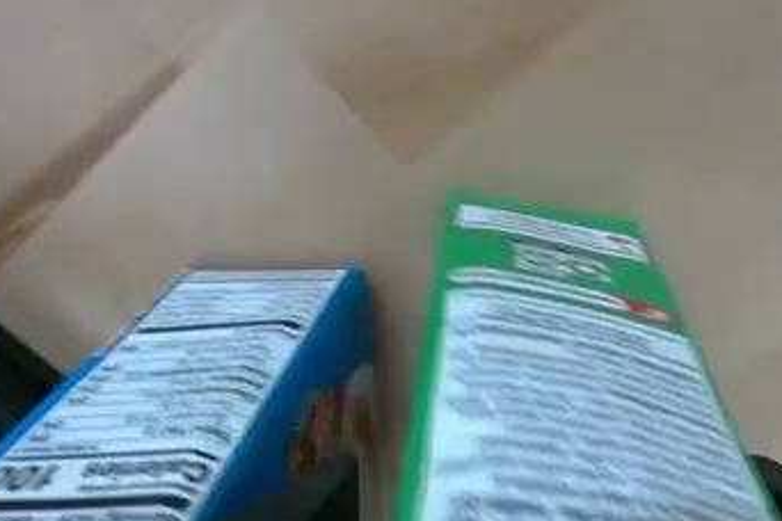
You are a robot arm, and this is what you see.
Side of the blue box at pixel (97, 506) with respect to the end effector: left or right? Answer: Left for the blue box at pixel (97, 506).
